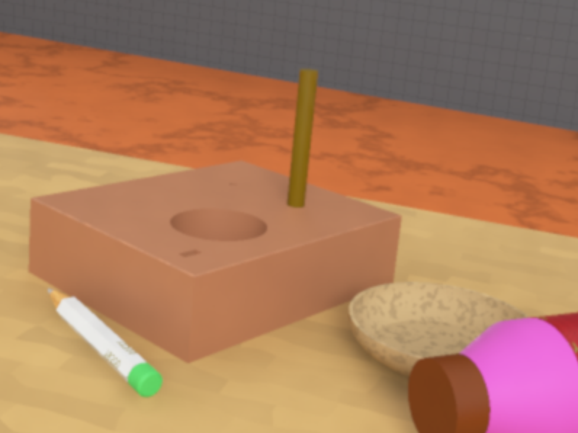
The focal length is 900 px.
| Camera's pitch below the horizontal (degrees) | 18 |
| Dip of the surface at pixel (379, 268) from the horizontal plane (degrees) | 90 |
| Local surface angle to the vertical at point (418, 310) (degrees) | 49 |
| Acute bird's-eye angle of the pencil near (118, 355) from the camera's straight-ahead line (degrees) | 38 |
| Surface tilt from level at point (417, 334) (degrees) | 0 |
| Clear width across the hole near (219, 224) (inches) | 2 |
